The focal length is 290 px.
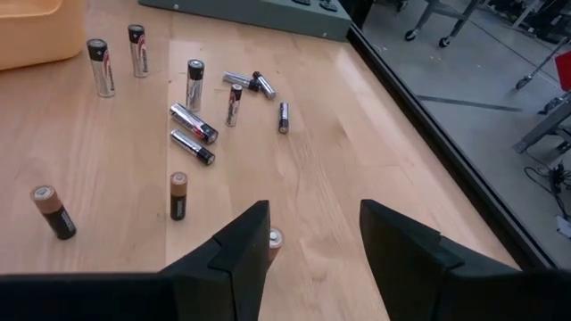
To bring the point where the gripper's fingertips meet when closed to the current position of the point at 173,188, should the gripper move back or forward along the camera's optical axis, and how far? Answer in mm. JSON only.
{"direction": "forward", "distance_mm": 69}

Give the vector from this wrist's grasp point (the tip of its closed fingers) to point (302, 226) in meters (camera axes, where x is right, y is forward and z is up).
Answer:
(0.002, 0.119, -0.032)

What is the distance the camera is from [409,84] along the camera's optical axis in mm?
2498

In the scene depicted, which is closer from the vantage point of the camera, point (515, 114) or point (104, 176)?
point (104, 176)

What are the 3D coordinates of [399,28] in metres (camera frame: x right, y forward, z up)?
(1.366, 3.493, 1.618)

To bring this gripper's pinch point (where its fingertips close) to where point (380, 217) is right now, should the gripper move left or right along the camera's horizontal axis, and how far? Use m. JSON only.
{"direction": "right", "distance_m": 0.018}

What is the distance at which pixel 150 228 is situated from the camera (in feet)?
0.633

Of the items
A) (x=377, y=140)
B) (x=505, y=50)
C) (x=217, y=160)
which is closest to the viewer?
(x=217, y=160)

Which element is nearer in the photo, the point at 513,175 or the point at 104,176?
the point at 104,176

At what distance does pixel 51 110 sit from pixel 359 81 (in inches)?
14.27

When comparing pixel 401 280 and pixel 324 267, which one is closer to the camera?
pixel 401 280

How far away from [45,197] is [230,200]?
0.113m

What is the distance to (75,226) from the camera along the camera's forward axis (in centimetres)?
18.0

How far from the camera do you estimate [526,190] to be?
188.7cm

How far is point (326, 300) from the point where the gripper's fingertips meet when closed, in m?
0.114

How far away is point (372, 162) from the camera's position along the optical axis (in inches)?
12.05

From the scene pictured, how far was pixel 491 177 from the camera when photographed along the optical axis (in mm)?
1875

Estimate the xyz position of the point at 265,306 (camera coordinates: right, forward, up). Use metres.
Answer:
(-0.013, 0.180, -0.090)

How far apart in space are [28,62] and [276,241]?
0.278 meters

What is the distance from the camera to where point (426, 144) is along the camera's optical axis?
36.1 cm

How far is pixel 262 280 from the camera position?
9.2 centimetres

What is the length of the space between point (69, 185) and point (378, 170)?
0.872ft

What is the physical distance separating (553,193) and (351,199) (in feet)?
8.005

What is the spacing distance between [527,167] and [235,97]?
8.468 ft

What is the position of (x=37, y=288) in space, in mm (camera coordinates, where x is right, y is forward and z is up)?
(-31, 36, -16)

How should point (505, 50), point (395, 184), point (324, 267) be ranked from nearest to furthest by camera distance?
point (324, 267), point (395, 184), point (505, 50)

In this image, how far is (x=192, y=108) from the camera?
11.06 inches
